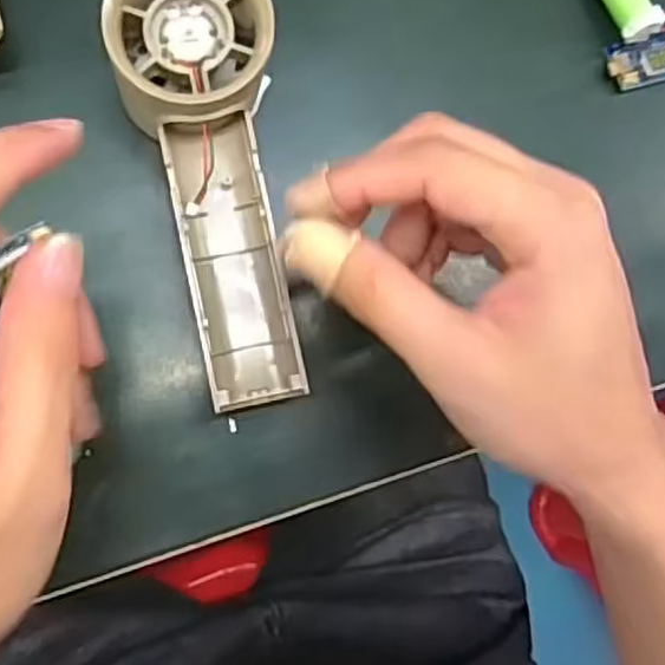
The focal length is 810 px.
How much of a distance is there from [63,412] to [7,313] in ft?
0.089

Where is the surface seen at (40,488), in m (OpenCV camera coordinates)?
(-0.068, 0.036, 0.186)

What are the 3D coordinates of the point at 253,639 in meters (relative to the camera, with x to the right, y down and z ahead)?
(-0.046, 0.179, 0.474)

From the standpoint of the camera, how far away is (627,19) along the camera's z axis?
0.341m

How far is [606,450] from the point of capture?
0.233 m

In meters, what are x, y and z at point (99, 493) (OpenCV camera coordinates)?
(-0.089, 0.061, 0.305)

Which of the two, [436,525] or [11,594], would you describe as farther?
[436,525]

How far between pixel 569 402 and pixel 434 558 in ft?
1.087

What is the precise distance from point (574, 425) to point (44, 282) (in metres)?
0.145

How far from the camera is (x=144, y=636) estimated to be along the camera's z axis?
1.563ft

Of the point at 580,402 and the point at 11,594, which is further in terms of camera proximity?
the point at 580,402

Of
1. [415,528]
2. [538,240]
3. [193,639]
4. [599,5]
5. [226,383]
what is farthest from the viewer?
[415,528]

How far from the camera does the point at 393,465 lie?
1.054 feet

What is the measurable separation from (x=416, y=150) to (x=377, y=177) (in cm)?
1.2

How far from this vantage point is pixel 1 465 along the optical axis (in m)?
0.182

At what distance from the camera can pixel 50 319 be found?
0.630 feet

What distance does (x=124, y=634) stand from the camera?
478 mm

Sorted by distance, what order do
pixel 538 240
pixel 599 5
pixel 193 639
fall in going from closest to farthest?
pixel 538 240
pixel 599 5
pixel 193 639

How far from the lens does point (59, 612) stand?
488 millimetres

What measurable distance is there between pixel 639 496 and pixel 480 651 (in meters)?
0.281

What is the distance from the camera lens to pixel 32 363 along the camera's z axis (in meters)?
0.186

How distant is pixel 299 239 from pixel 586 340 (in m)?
0.082

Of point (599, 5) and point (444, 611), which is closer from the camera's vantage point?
point (599, 5)
